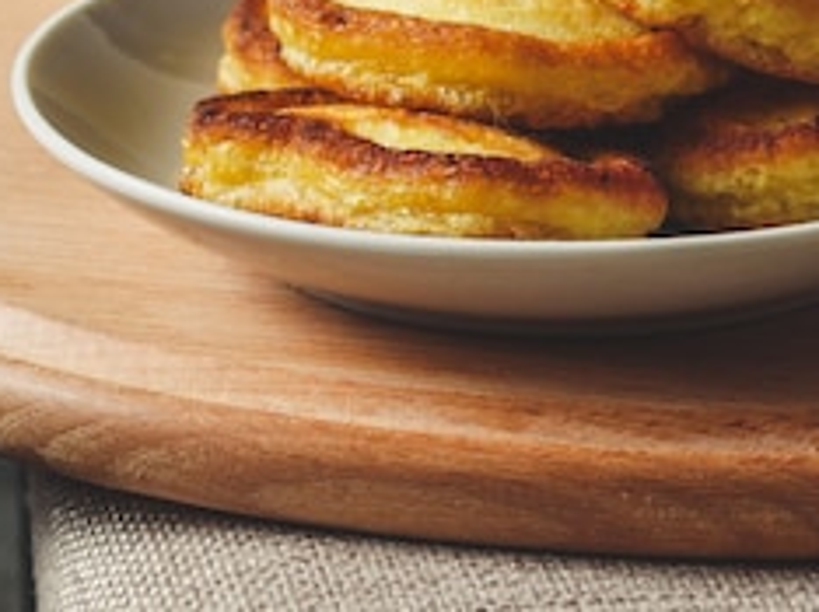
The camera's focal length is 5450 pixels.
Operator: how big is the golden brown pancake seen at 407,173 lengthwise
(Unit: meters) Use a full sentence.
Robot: From one end to the other, the golden brown pancake seen at 407,173 is roughly 0.075 m.
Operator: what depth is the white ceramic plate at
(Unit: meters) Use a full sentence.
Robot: The z-distance from the camera to the white ceramic plate is 0.842 m.
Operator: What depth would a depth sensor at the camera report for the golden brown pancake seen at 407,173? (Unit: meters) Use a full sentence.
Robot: The depth at the golden brown pancake seen at 407,173 is 0.840 m.
